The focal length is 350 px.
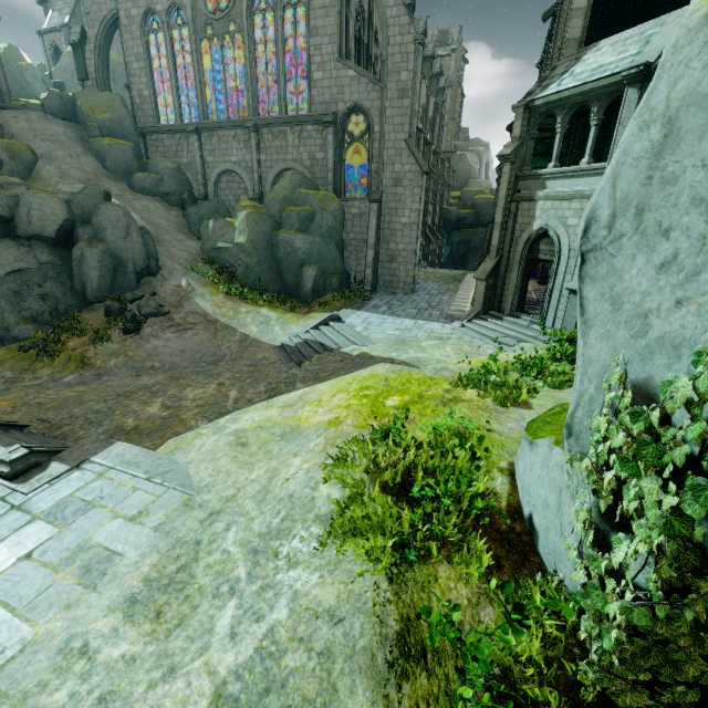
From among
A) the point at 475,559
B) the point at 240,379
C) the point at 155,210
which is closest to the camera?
the point at 475,559

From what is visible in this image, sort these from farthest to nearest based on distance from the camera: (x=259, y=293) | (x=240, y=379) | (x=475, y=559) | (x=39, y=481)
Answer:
(x=259, y=293) → (x=240, y=379) → (x=39, y=481) → (x=475, y=559)

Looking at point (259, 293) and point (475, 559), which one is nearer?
point (475, 559)

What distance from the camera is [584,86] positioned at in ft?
40.5

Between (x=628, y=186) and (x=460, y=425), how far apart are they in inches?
190

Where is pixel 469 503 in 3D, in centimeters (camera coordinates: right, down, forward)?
(159, 206, 486)

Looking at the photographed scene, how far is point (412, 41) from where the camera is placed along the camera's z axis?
1959 centimetres

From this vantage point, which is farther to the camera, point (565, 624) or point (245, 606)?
point (245, 606)

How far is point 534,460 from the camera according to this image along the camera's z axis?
495cm

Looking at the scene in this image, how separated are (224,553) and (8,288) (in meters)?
18.5

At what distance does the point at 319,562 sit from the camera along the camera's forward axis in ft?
15.2

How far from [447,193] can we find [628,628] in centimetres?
5840

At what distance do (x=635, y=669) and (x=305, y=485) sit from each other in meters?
4.32

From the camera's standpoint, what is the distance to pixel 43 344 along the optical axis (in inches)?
615

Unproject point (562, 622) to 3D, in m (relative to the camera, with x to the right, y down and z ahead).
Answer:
(2.22, 2.86, 3.77)

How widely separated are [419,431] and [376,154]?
20.9 meters

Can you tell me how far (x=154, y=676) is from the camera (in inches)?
154

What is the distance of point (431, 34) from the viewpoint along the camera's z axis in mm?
56000

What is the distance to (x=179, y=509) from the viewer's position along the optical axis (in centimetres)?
628

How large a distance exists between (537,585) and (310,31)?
92.9ft

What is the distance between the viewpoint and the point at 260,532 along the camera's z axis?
18.0ft

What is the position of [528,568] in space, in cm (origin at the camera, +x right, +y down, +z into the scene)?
(211, 259, 428)

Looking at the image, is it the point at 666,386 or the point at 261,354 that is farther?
the point at 261,354
